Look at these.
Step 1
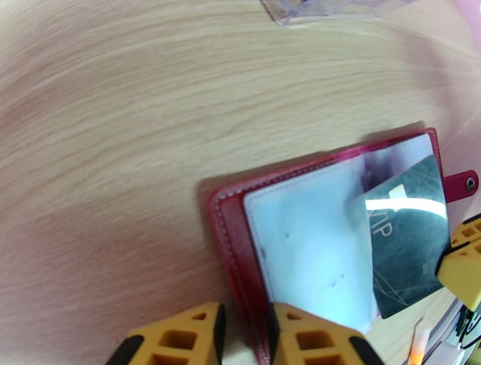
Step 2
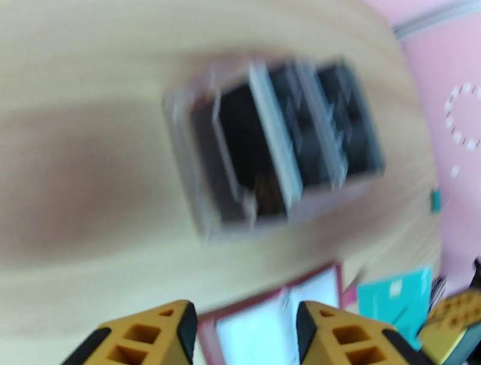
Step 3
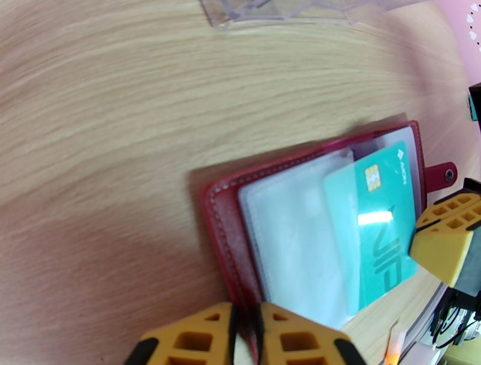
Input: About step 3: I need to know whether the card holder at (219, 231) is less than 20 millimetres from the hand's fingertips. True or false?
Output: False.
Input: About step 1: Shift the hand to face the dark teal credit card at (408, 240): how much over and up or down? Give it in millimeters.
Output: The move is 84 millimetres to the right and 11 millimetres up.
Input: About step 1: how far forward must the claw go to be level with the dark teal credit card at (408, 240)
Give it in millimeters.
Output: About 24 millimetres along the axis.
